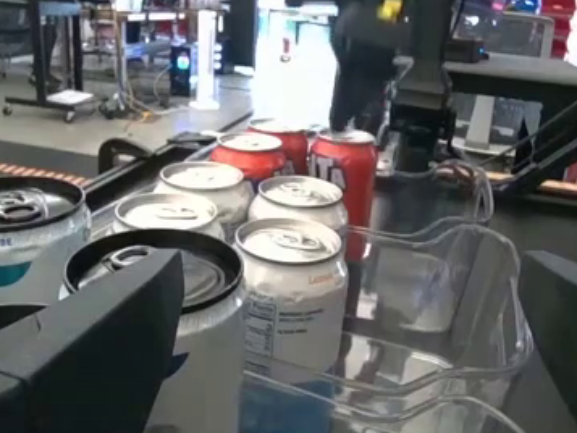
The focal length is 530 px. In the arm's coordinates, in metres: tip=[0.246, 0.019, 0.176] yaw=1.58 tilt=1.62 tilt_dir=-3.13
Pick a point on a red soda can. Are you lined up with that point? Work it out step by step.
Red soda can: at (343, 152)
Spot straight below the gripper: below the image
Offset right in the image ~ 0.023 m
Offset up in the image ~ 0.367 m
Image right, in the arm's axes = (cos(yaw), sin(yaw)) = (cos(1.58), sin(1.58)) = (-0.009, 1.000)
Image up, in the arm's axes = (-sin(yaw), cos(yaw)) = (-1.000, -0.009)
Move = offset right * image right + offset up * image up = 0.023 * (-0.009, 1.000) + 0.367 * (-1.000, -0.009) = (-0.367, 0.020) m
Target = tip + move = (0.246, 0.019) + (-0.367, 0.020) = (-0.121, 0.039) m
Length of the move = sqrt((-0.367)**2 + 0.020**2) = 0.368 m
Lined up (within 0.02 m)? 0.368 >= 0.02, so no
